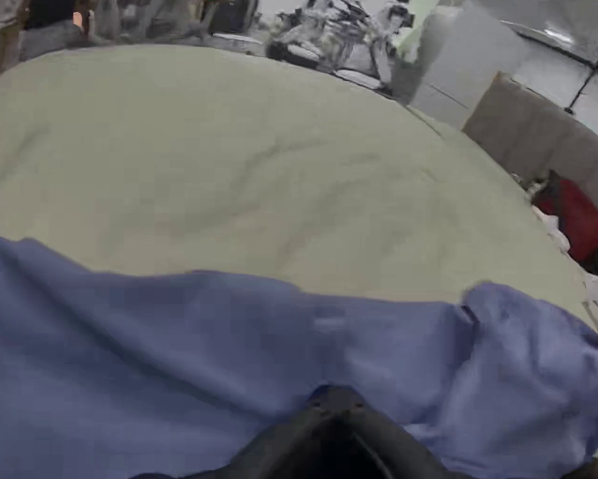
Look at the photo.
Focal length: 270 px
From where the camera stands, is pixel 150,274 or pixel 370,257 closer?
pixel 150,274
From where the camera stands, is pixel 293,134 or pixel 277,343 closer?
pixel 277,343
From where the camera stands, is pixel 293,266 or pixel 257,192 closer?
pixel 293,266
